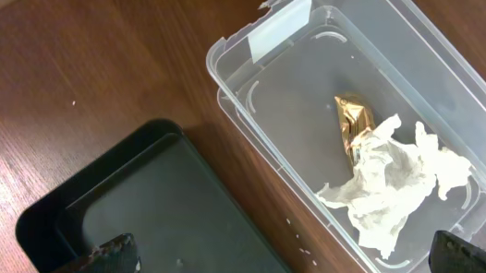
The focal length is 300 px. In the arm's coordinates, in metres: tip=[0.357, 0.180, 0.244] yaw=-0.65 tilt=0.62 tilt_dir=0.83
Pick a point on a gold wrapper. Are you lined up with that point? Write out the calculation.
Gold wrapper: at (355, 113)
Spot straight below the gripper: (271, 206)
Offset right in the image ~ 0.090 m
Offset up in the image ~ 0.103 m
Image right, in the arm's axes = (cos(yaw), sin(yaw)) = (cos(-0.65), sin(-0.65)) = (0.796, -0.605)
Image up, in the arm's axes = (-sin(yaw), cos(yaw)) = (0.605, 0.796)
Move = offset right * image right + offset up * image up = 0.090 * (0.796, -0.605) + 0.103 * (0.605, 0.796) = (0.134, 0.028) m
New position = tip + move = (0.357, 0.180) + (0.134, 0.028) = (0.491, 0.208) m
Length of the move = sqrt(0.134**2 + 0.028**2) = 0.137 m
Lined up (within 0.02 m)? 0.137 >= 0.02, so no
